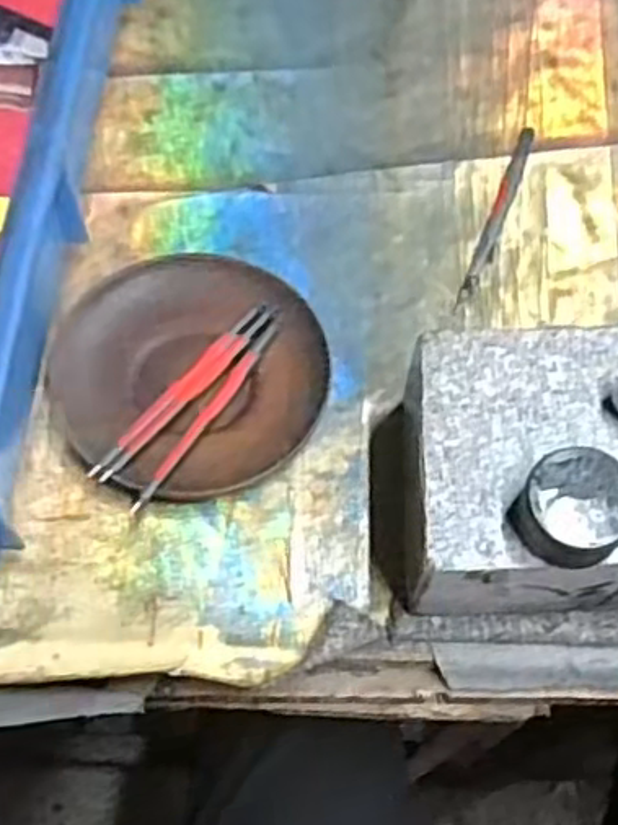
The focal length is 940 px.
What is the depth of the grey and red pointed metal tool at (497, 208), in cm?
44.7
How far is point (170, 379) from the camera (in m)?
0.398
